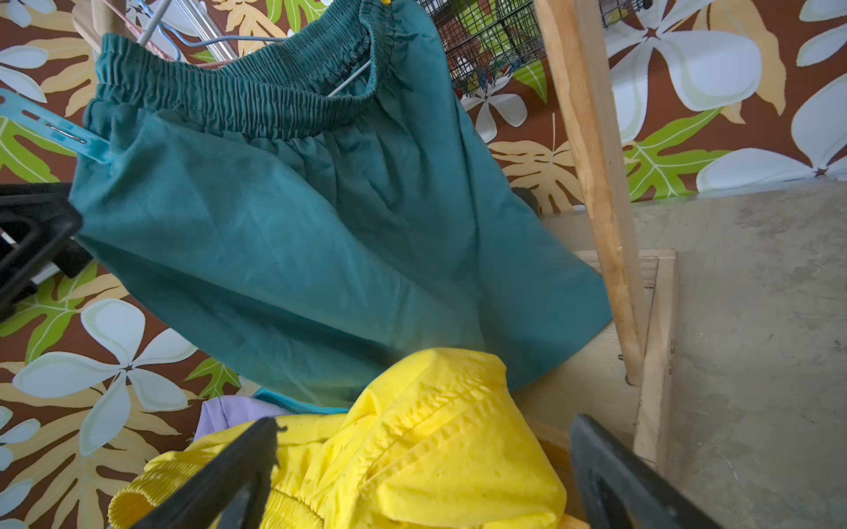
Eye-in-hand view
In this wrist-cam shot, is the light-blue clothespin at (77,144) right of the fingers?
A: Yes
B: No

B

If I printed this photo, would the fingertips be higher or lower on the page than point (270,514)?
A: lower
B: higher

B

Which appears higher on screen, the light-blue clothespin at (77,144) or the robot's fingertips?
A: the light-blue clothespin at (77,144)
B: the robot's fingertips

A

